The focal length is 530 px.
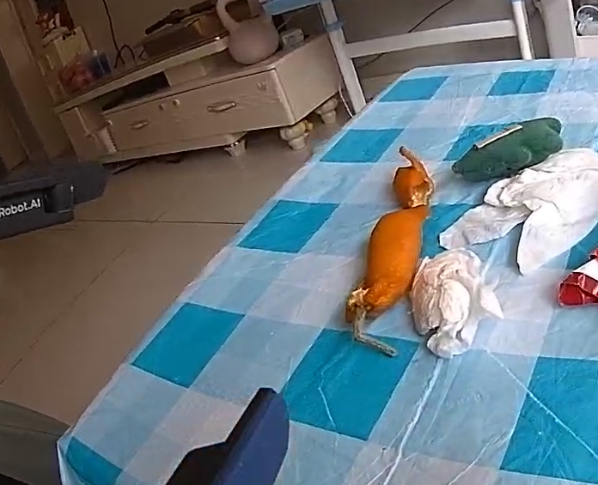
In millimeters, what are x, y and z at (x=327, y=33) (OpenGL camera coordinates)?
(63, 651, -1573)

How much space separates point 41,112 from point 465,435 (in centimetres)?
433.7

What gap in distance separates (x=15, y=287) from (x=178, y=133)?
885mm

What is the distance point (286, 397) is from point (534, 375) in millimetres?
111

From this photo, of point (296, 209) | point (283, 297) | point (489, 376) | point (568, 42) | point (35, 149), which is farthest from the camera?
point (35, 149)

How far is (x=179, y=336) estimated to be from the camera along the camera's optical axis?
30.9 centimetres

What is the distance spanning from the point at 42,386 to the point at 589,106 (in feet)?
4.327

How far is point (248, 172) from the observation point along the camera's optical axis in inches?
68.55

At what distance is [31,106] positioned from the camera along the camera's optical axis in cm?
372.4

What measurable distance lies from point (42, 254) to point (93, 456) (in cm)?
203.2

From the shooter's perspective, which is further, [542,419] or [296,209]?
[296,209]

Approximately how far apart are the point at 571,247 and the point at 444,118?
21.5cm

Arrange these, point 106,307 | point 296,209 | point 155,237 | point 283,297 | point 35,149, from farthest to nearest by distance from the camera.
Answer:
point 35,149
point 155,237
point 106,307
point 296,209
point 283,297

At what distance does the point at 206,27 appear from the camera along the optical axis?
170.3 centimetres

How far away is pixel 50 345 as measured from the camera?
135.9 cm

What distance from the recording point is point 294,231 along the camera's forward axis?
361mm

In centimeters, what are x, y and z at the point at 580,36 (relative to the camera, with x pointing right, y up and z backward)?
(67.0, 53.3, -111.1)

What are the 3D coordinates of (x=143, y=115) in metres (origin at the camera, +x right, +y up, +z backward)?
(-0.677, 0.521, -2.118)

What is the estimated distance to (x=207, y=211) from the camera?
161.8 cm

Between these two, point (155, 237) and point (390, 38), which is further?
point (155, 237)

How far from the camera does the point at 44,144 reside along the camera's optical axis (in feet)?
12.636

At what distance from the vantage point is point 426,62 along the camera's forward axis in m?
1.691

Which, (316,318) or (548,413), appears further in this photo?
(316,318)
